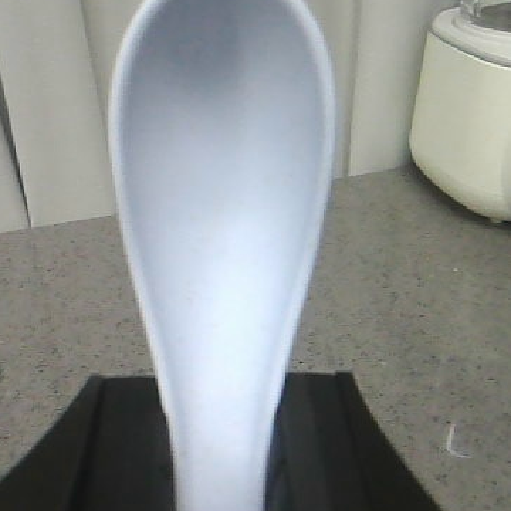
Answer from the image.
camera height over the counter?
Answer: 384 mm.
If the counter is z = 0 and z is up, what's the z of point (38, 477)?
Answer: 316 mm.
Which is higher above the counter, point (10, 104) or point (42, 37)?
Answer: Point (42, 37).
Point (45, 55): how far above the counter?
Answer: 179 mm.
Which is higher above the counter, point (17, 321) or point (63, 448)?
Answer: Point (63, 448).
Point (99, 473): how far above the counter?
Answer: 311 mm.
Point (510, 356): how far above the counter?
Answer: 0 mm.
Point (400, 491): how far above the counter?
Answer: 311 mm.
